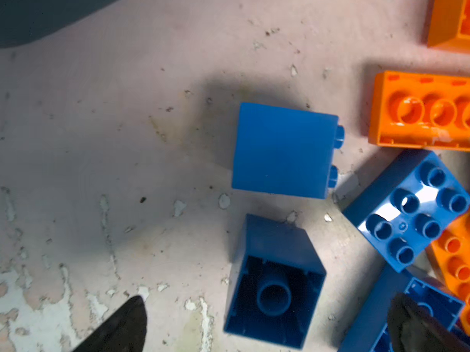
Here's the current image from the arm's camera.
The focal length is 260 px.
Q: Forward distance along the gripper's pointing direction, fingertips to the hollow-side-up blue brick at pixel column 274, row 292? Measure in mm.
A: 10 mm
